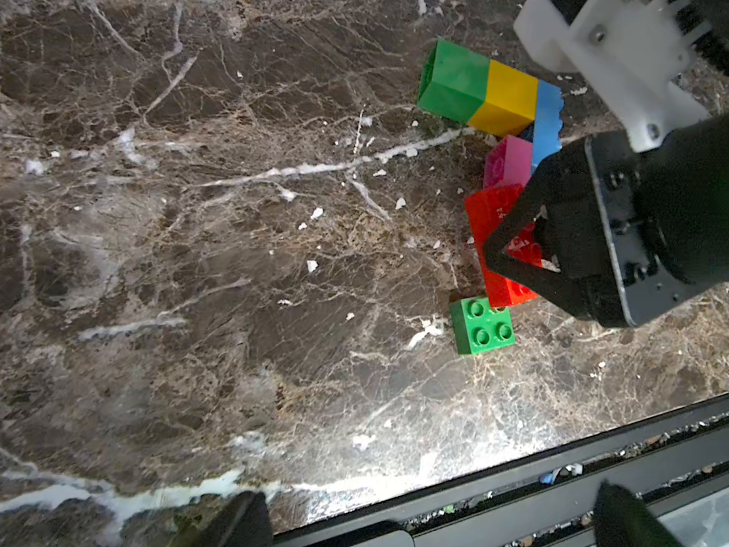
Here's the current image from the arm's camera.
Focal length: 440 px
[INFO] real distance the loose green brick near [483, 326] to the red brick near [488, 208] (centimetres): 7.0
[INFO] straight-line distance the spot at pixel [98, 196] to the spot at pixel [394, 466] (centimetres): 21.4
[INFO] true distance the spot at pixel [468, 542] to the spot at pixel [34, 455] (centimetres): 22.8
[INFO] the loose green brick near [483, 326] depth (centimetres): 26.5
